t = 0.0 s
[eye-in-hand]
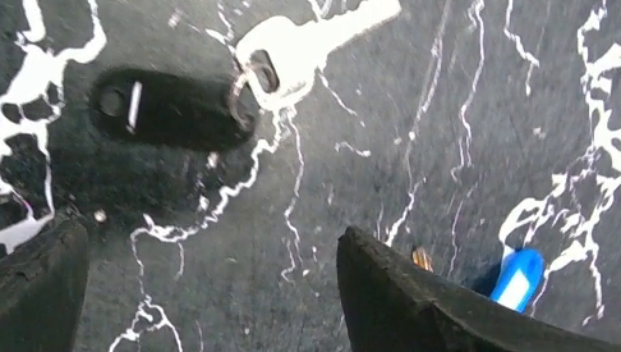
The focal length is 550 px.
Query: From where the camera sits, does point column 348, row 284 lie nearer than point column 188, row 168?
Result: Yep
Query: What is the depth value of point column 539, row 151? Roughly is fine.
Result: 9 inches
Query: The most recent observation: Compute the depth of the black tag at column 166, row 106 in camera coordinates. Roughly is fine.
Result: 6 inches
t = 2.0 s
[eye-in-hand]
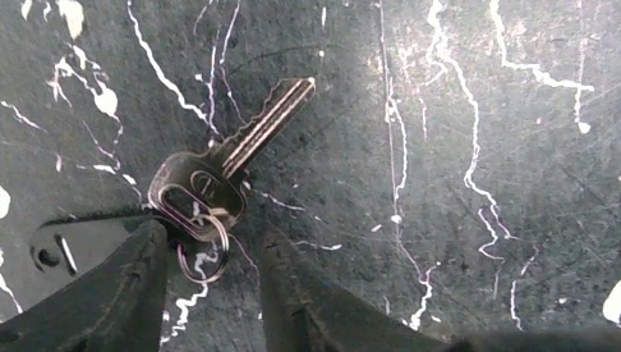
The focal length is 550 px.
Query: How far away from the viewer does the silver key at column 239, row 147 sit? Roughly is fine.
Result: 5 inches
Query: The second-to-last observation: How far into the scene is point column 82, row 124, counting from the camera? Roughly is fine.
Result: 6 inches
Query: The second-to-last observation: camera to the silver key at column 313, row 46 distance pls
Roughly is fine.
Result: 7 inches
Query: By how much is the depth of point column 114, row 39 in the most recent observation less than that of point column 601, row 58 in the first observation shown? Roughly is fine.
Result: 4 inches
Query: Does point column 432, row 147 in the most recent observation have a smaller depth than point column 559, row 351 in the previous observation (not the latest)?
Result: Nope
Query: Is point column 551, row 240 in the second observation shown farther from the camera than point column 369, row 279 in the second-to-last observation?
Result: Yep
